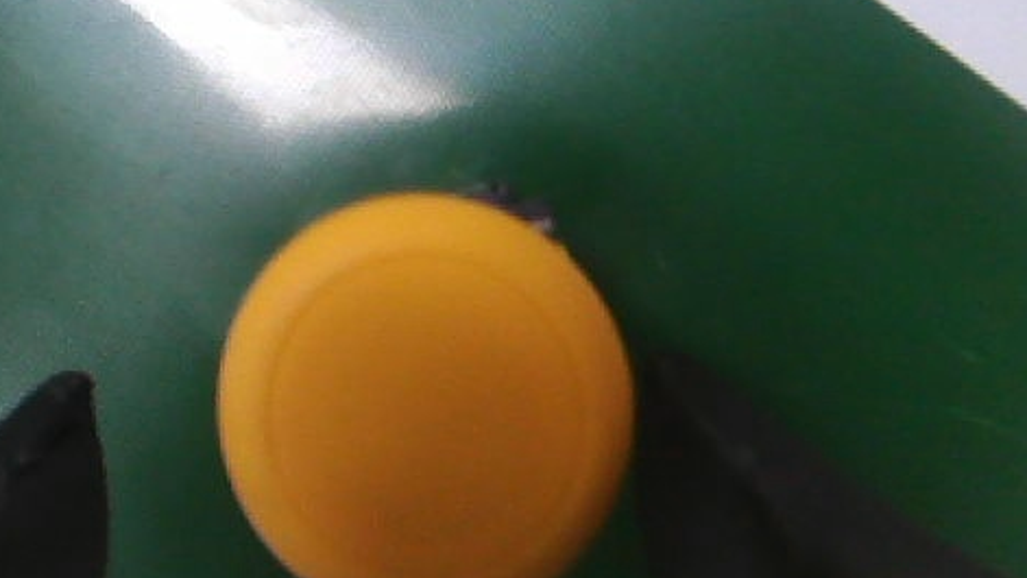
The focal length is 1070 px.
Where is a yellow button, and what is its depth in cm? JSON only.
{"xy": [428, 395], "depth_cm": 10.6}
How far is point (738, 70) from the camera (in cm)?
16.6
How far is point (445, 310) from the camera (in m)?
0.107
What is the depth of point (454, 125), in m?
0.168
